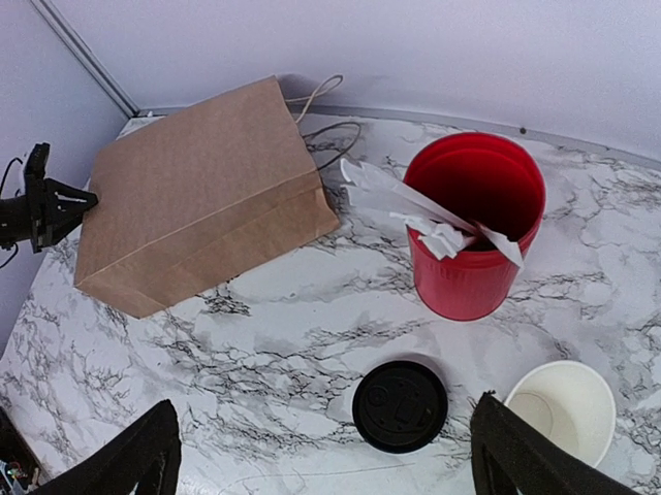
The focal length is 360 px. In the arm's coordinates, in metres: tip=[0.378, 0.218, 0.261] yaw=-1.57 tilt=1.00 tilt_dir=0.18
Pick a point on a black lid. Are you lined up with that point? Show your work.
Black lid: at (400, 399)
Going straight down, the gripper lands at: (394, 425)
Gap right in the image ≈ 0.007 m
Gap up in the image ≈ 0.023 m
Image right, in the arm's axes = (cos(yaw), sin(yaw)) = (cos(-1.57), sin(-1.57)) = (0.001, -1.000)
Image up, in the arm's axes = (-sin(yaw), cos(yaw)) = (1.000, 0.001)
Move = gap right × image right + gap up × image up = 0.007 × (0.001, -1.000) + 0.023 × (1.000, 0.001) = (0.023, -0.007) m
Target = tip + move = (0.378, 0.218) + (0.023, -0.007) = (0.401, 0.211) m
Distance to move = √(0.023² + (-0.007)²) = 0.024 m
Lined up (within 0.02 m)? 0.024 ≥ 0.02, so no
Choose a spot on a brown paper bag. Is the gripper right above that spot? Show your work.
Brown paper bag: at (212, 191)
Going straight down, the gripper lands at: (394, 425)
Gap right in the image ≈ -0.153 m
Gap up in the image ≈ 0.221 m
Image right, in the arm's axes = (cos(yaw), sin(yaw)) = (cos(-1.57), sin(-1.57)) = (0.001, -1.000)
Image up, in the arm's axes = (-sin(yaw), cos(yaw)) = (1.000, 0.001)
Move = gap right × image right + gap up × image up = -0.153 × (0.001, -1.000) + 0.221 × (1.000, 0.001) = (0.221, 0.153) m
Target = tip + move = (0.378, 0.218) + (0.221, 0.153) = (0.599, 0.371) m
Distance to move = √(0.221² + 0.153²) = 0.269 m
Lined up (within 0.02 m)? 0.269 ≥ 0.02, so no
